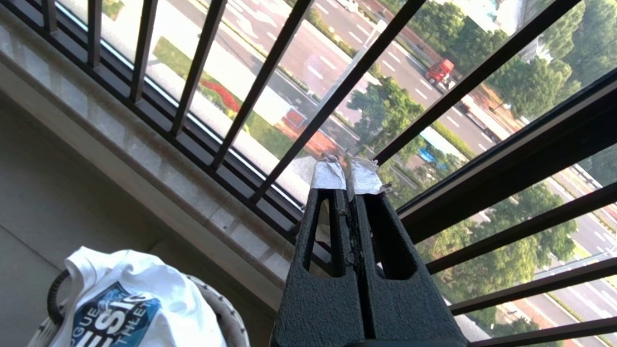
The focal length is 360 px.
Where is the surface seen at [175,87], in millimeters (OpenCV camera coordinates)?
(-258, -168, 727)

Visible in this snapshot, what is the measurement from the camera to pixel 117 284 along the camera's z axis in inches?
23.26

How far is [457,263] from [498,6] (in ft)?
1.442

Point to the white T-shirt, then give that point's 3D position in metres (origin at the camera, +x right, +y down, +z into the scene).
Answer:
(129, 313), at (-0.269, 0.214, 0.547)

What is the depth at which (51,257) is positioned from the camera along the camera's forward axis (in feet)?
2.607

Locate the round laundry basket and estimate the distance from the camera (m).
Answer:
[228, 325], 0.650 m

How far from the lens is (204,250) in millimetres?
832

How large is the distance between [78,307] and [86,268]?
0.063 m

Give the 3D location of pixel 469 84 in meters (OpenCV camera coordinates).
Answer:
(0.208, -0.113, 0.457)

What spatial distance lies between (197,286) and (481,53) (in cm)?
57.5

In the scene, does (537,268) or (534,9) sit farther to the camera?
(537,268)

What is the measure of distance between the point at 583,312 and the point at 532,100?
0.420 metres

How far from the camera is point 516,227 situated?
1.838 feet

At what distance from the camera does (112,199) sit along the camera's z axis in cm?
88.8

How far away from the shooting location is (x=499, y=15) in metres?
0.404

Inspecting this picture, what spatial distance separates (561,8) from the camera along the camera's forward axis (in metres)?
0.376

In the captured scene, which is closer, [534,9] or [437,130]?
[534,9]

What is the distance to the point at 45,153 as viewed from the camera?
876mm

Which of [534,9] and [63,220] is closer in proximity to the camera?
[534,9]
